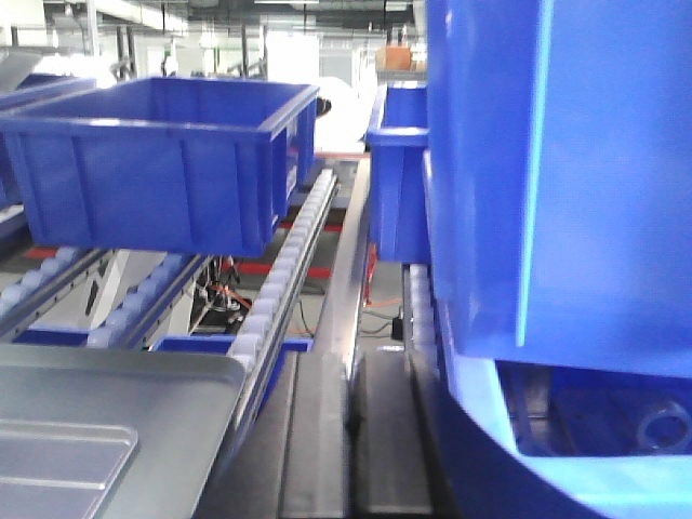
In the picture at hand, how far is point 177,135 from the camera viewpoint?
24.61 inches

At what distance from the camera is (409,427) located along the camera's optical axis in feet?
0.28

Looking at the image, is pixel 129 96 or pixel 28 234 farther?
pixel 129 96

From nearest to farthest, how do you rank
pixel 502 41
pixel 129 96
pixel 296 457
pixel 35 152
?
pixel 296 457, pixel 502 41, pixel 35 152, pixel 129 96

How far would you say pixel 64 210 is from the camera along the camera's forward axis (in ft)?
2.21

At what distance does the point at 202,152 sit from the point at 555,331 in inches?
20.29

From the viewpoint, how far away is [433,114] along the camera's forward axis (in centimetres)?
19.7

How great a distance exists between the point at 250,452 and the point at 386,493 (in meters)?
0.02

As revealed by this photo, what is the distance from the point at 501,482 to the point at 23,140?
71.6 cm

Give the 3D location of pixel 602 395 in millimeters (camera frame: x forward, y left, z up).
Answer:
(407, -194, -116)

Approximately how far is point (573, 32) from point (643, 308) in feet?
0.34

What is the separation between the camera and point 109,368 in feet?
1.51

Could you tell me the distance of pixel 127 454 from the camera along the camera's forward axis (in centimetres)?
36.5

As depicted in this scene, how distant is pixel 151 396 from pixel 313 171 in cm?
68.5

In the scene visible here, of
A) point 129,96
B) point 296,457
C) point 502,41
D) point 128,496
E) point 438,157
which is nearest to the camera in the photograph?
point 296,457

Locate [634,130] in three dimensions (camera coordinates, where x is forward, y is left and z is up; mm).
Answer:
(171, -92, 35)

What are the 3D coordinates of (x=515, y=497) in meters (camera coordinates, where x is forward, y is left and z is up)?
(0.068, -0.021, -0.032)

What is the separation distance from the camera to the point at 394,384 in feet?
0.32

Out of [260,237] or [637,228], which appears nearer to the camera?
[637,228]

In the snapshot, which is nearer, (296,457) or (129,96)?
(296,457)

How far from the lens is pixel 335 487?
7.3 centimetres

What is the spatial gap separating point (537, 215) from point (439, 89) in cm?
5.6

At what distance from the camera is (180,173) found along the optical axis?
64.6cm
